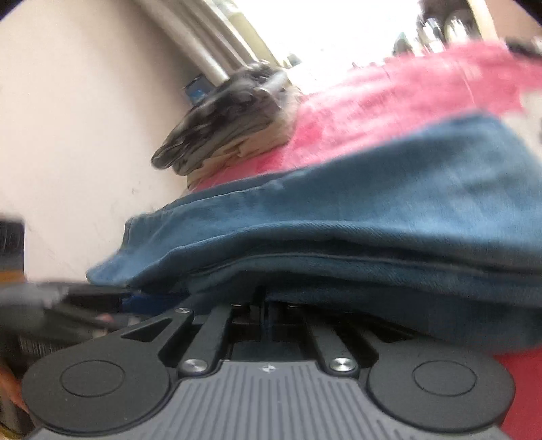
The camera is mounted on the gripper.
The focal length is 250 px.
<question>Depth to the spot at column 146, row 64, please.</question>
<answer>~1.103 m</answer>
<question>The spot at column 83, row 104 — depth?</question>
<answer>~0.828 m</answer>
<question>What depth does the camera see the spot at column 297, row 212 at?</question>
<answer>~0.194 m</answer>
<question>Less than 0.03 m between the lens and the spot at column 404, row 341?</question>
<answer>No</answer>
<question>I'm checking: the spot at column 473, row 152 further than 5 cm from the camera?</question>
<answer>Yes</answer>
